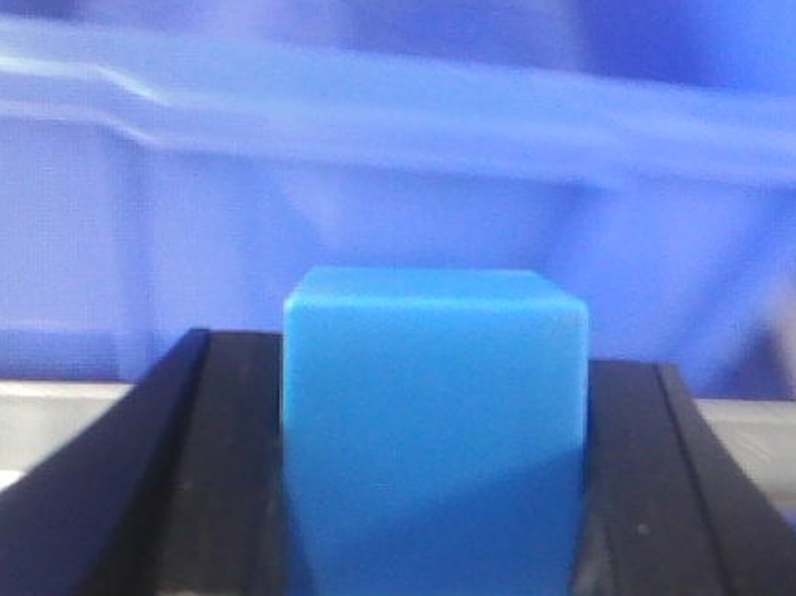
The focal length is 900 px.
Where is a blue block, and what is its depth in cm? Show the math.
Pixel: (436, 381)
Edges: (284, 435), (583, 435)
Size in pixels = 583 - 284 = 299 px
Physical size ~ 3.3 cm
Depth = focal length * physical size / size in pixels = 900 * 3.3 / 299 = 9.9 cm
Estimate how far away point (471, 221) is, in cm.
27.7
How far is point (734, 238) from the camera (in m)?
0.30
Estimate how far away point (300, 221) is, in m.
0.27
